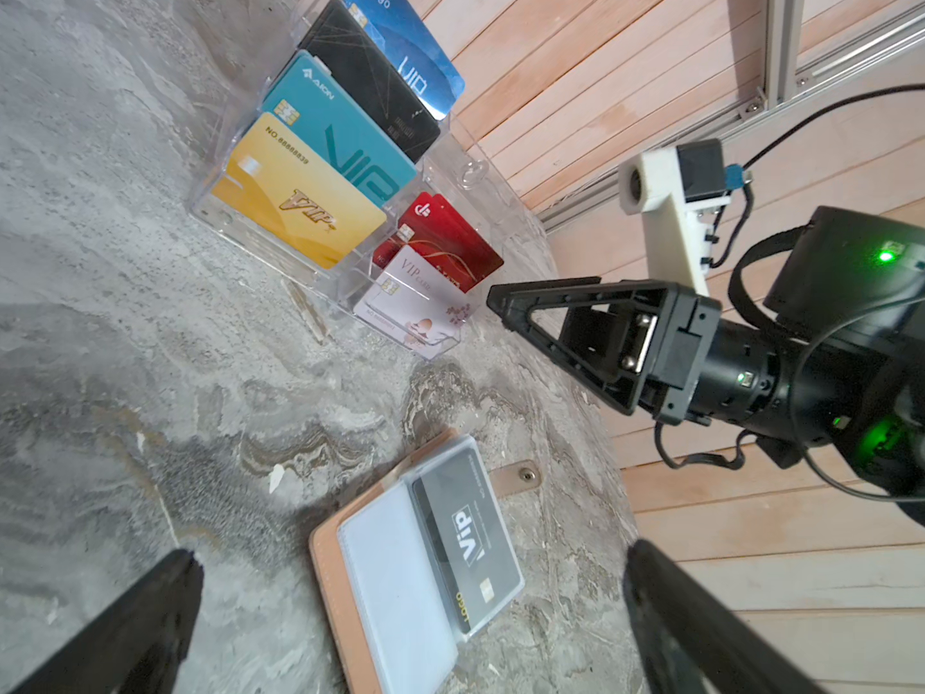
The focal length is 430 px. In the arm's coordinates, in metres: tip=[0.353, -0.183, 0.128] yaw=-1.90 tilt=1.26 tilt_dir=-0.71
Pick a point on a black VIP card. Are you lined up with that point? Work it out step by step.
Black VIP card: pixel (338, 42)
Going straight down, the gripper lands at: (161, 607)
Gap right in the image ≈ -0.029 m (measured parallel to the ground, though from here the point appears right of the landing spot)
Gap up in the image ≈ 0.205 m
Image right, in the arm's axes = (cos(yaw), sin(yaw)) = (cos(-1.90), sin(-1.90)) = (-0.323, -0.946)
Image up, in the arm's axes = (-sin(yaw), cos(yaw)) = (0.946, -0.323)
Move = gap right · image right + gap up · image up = -0.029 · (-0.323, -0.946) + 0.205 · (0.946, -0.323) = (0.203, -0.039) m
Goal = tip + move = (0.353, -0.183) + (0.203, -0.039) = (0.556, -0.222) m
Distance to move = √(0.203² + (-0.039)²) = 0.207 m
Lined up (within 0.02 m)? 0.207 ≥ 0.02, so no
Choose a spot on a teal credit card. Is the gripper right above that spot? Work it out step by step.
Teal credit card: pixel (308, 101)
Going straight down, the gripper lands at: (161, 607)
Gap right in the image ≈ -0.026 m (measured parallel to the ground, though from here the point appears right of the landing spot)
Gap up in the image ≈ 0.185 m
Image right, in the arm's axes = (cos(yaw), sin(yaw)) = (cos(-1.90), sin(-1.90)) = (-0.323, -0.946)
Image up, in the arm's axes = (-sin(yaw), cos(yaw)) = (0.946, -0.323)
Move = gap right · image right + gap up · image up = -0.026 · (-0.323, -0.946) + 0.185 · (0.946, -0.323) = (0.183, -0.035) m
Goal = tip + move = (0.353, -0.183) + (0.183, -0.035) = (0.536, -0.218) m
Distance to move = √(0.183² + (-0.035)²) = 0.186 m
Lined up (within 0.02 m)? 0.186 ≥ 0.02, so no
